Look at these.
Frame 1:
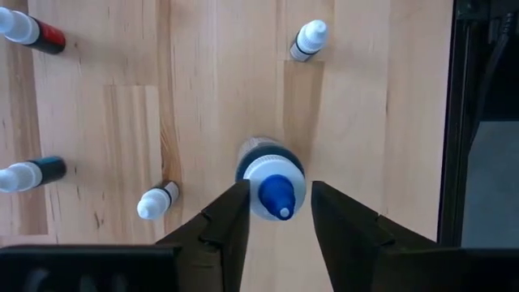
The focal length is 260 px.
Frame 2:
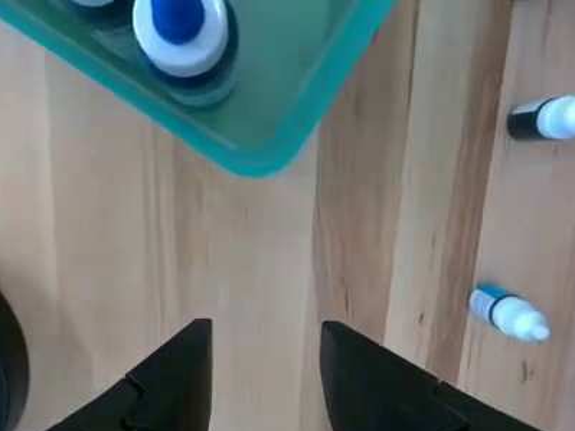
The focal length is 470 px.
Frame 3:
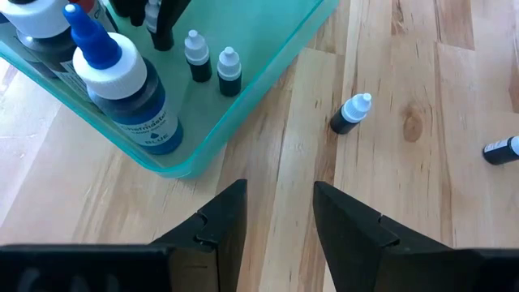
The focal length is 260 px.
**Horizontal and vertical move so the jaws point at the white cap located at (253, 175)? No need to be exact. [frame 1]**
Jog 13 millimetres left and 7 millimetres up.

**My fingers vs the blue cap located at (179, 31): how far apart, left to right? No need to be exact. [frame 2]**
26 millimetres left.

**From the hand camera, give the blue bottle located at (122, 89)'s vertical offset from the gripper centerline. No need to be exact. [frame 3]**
Offset is 39 millimetres up.

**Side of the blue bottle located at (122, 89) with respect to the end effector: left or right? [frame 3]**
From what I can see, left.

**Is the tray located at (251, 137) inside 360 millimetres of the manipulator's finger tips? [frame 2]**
Yep.

